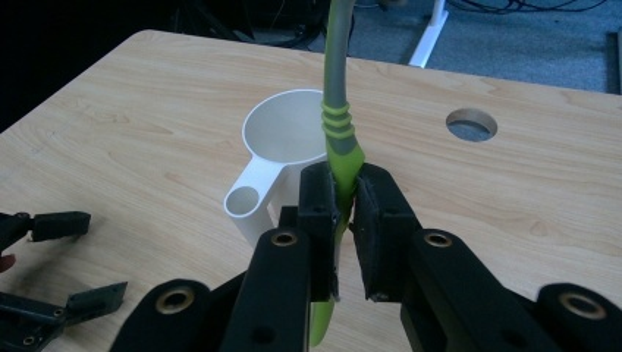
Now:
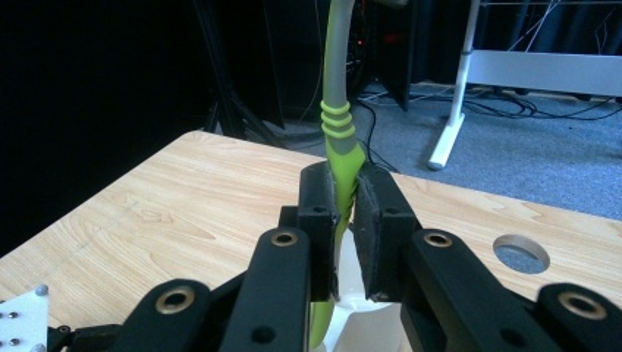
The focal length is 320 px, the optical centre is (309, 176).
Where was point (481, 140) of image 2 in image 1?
[464, 39]
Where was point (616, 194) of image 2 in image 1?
[589, 88]
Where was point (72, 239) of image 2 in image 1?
[26, 145]
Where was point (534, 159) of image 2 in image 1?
[515, 57]
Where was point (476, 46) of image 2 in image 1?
out of view
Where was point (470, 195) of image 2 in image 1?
[430, 75]
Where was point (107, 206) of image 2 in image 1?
[58, 111]
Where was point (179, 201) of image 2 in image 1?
[134, 101]
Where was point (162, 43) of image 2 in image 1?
out of view
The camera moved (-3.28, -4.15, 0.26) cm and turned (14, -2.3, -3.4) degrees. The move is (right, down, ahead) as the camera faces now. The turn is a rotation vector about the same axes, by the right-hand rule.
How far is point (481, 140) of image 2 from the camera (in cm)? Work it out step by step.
Match in image 1: (464, 39)
Lens distortion: small
With the camera's turn undone = (464, 39) rotated by (-14, 2.3, 3.4) degrees = (474, 132)
Shift in y = 132 - 140 = -8 px, too small to triangulate
Depth ≈ 148.0 cm
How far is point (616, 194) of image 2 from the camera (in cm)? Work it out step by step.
Match in image 1: (589, 88)
Lens distortion: small
With the camera's turn undone = (589, 88) rotated by (-14, 2.3, 3.4) degrees = (606, 184)
Shift in x = 606 - 616 = -10 px
Pixels from centre = 606 - 309 = 297 px
Depth = (focal length * move right - pixels from centre * move ahead) / shift = (320 * (-3.28) - 297 * 0.26) / (-10) = (-1049.6 - 77.22) / (-10) = -1126.82 / (-10) = 112.7 cm
